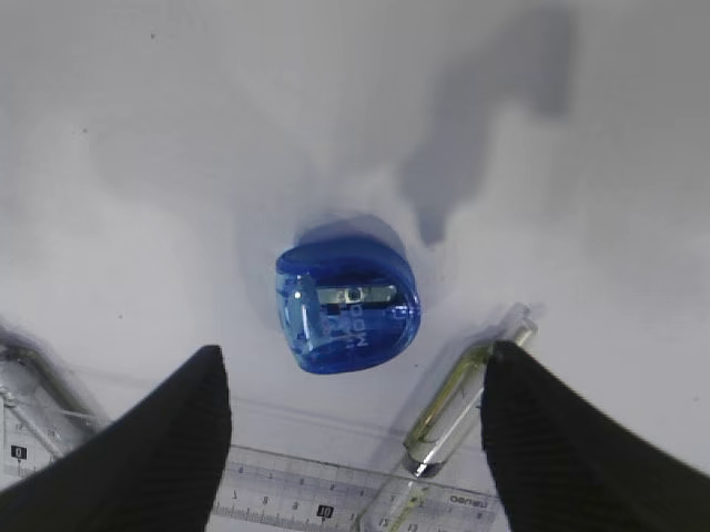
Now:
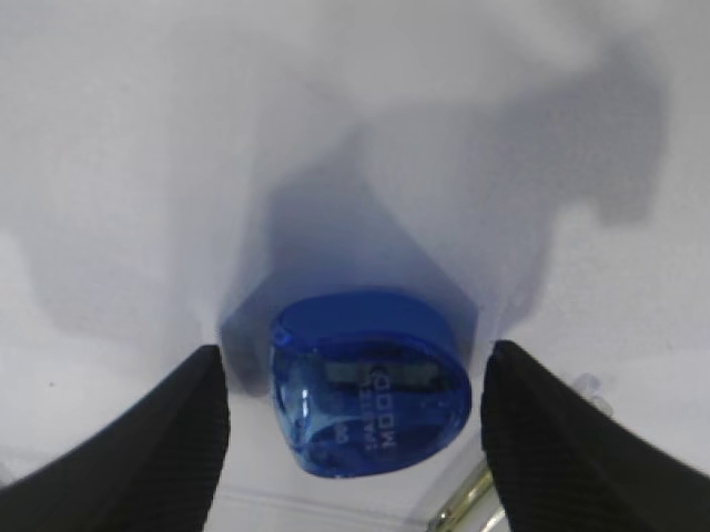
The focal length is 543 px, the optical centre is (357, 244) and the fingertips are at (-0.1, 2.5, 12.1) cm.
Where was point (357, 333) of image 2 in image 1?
[338, 262]
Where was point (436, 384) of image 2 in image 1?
[395, 300]
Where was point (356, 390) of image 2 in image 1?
[338, 309]
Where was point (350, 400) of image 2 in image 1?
[334, 317]
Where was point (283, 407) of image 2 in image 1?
[287, 323]
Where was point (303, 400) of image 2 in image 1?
[302, 317]
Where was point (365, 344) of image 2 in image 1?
[344, 269]
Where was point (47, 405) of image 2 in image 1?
[116, 332]
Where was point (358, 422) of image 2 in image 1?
[341, 332]
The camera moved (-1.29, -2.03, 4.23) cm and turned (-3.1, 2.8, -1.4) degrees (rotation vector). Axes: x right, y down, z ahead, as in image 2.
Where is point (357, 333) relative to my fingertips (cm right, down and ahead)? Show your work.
Match in image 1: (338, 262)
Lens distortion: small
With the camera's turn undone = (338, 262) rotated by (3.1, -2.8, 1.4) degrees = (311, 232)
Shift in y = 232 − 333 = -101 px
Pixels from centre = 232 − 244 = -12 px
Depth = (focal length × move down − pixels from centre × move ahead) / shift = (543 × (-2.03) − (-12) × 4.23) / (-101) = (-1102.29 − (-50.76)) / (-101) = -1051.53 / (-101) = 10.4 cm
Right of the camera = (x − centre x) × depth / focal length = (357 − 357) × 10.4 / 543 = 0.0 cm
Down from the camera = (y − centre y) × depth / focal length = (333 − 244) × 10.4 / 543 = 1.7 cm
From the fingertips = (right, down, depth) − fingertips = (0.0, 1.7, 10.4) − (-0.1, 2.5, 12.1) = (0.1, -0.8, -1.7) cm
Between the fingers? maybe
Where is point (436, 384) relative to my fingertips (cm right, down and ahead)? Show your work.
Match in image 1: (395, 300)
Lens distortion: small
With the camera's turn undone = (395, 300) rotated by (3.1, -2.8, 1.4) degrees = (367, 271)
Shift in y = 271 − 384 = -113 px
Pixels from centre = 271 − 244 = 27 px
Depth = (focal length × move down − pixels from centre × move ahead) / shift = (543 × (-2.03) − 27 × 4.23) / (-113) = (-1102.29 − 114.21) / (-113) = -1216.5 / (-113) = 10.8 cm
Right of the camera = (x − centre x) × depth / focal length = (436 − 357) × 10.8 / 543 = 1.6 cm
Down from the camera = (y − centre y) × depth / focal length = (384 − 244) × 10.8 / 543 = 2.8 cm
From the fingertips = (right, down, depth) − fingertips = (1.6, 2.8, 10.8) − (-0.1, 2.5, 12.1) = (1.7, 0.3, -1.3) cm
Between the fingers? yes
